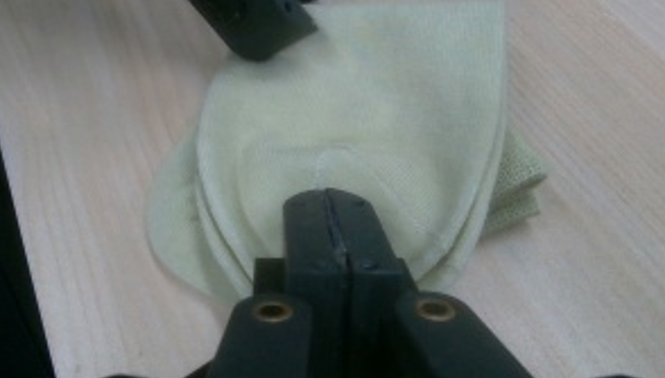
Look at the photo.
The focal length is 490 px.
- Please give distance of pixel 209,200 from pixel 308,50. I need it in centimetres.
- ~5.1 centimetres
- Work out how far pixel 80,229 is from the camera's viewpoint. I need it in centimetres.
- ~13.1 centimetres
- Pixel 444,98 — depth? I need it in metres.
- ~0.114 metres
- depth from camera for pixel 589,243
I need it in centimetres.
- ~13.2 centimetres
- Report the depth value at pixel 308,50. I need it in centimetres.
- ~13.4 centimetres
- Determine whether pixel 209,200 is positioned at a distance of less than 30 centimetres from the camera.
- yes
